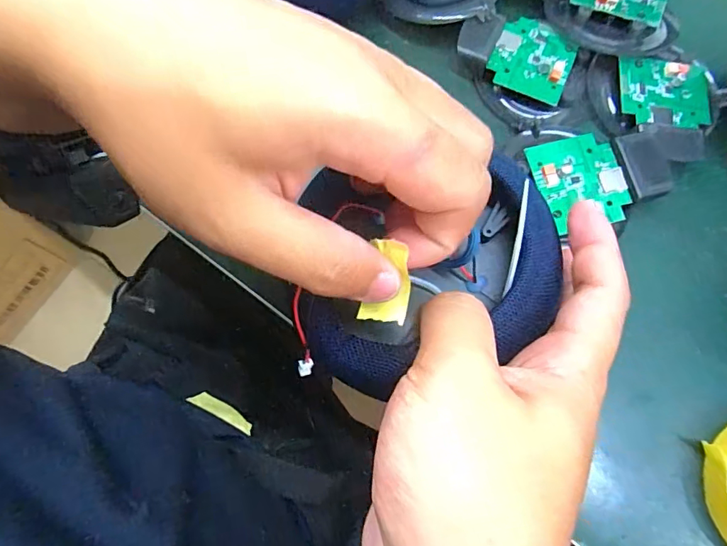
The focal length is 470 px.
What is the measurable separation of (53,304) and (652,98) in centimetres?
118.0

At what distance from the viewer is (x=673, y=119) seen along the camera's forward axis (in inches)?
11.90

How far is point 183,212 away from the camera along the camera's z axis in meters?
0.138

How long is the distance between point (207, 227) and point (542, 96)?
0.262m

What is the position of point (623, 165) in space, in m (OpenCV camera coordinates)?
(0.160, -0.066, 0.289)

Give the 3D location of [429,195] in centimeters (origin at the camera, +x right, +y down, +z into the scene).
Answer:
(2.0, -2.4, 14.3)

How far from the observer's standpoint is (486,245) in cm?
22.0

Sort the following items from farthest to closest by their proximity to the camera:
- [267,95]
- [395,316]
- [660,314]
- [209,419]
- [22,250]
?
[22,250] > [209,419] > [660,314] > [395,316] > [267,95]

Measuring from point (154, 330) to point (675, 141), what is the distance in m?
0.422

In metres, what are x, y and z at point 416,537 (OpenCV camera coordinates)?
(0.015, 0.074, 0.131)

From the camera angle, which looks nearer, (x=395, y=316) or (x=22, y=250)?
(x=395, y=316)

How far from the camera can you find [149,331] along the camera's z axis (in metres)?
0.414

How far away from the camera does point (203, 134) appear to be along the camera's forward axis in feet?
0.424

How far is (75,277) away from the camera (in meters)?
1.077

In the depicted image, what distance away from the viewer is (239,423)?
0.395m

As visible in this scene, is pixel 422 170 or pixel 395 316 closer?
pixel 422 170

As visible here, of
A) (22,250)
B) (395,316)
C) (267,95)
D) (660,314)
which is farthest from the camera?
(22,250)

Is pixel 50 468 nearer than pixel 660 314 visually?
Yes

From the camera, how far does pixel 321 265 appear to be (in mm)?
150

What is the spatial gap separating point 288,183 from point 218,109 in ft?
0.099

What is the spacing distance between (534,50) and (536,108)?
4.3cm

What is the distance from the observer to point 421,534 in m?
0.130
